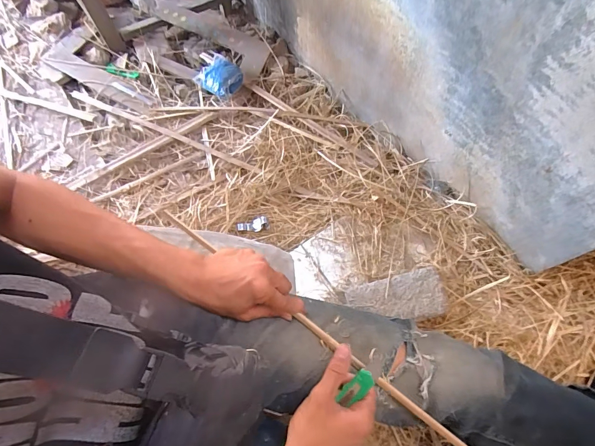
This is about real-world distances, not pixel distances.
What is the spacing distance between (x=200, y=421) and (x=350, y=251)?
24.25 inches

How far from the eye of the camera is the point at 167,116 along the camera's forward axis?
100.7 centimetres

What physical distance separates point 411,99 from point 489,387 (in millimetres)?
607

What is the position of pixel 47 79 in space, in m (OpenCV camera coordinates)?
(-0.752, -0.431, 1.058)

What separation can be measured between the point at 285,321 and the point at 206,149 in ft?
2.13

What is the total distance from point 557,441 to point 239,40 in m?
1.18

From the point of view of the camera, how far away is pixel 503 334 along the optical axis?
740mm

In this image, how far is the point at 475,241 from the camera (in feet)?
2.71

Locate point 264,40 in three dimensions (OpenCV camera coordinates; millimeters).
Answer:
(-105, -574, 1109)

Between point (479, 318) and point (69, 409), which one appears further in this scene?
point (479, 318)

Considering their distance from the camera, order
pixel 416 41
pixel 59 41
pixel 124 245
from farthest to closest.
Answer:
pixel 59 41
pixel 416 41
pixel 124 245

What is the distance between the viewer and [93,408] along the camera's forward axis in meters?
0.33

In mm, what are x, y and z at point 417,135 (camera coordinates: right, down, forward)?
(291, -214, 858)

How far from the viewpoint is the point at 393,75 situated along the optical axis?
2.671 ft

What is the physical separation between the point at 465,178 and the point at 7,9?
1504 mm

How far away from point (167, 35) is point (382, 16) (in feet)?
2.40

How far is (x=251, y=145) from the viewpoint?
973mm

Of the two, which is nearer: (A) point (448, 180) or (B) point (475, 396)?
(B) point (475, 396)

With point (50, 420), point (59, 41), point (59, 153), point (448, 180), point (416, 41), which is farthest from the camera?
point (59, 41)

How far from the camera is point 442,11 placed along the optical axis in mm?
618

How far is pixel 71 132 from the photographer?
3.227ft

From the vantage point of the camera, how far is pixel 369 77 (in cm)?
89.4

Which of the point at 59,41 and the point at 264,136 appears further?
the point at 59,41
